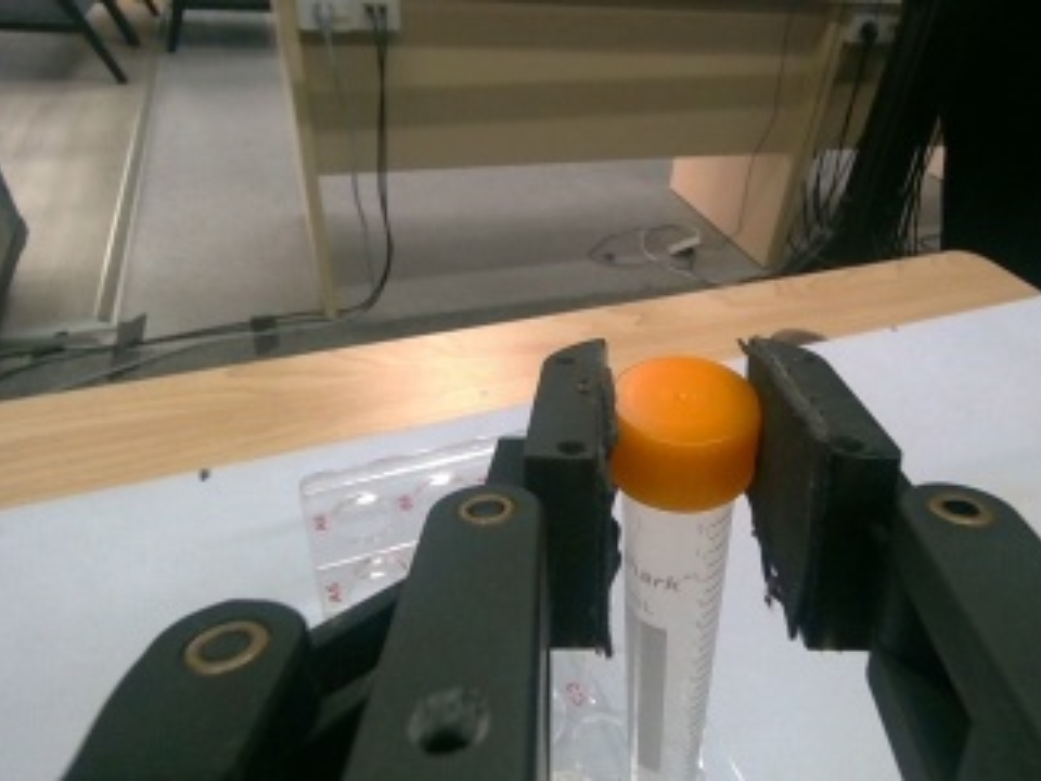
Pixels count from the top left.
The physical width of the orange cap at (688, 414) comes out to 2 centimetres.
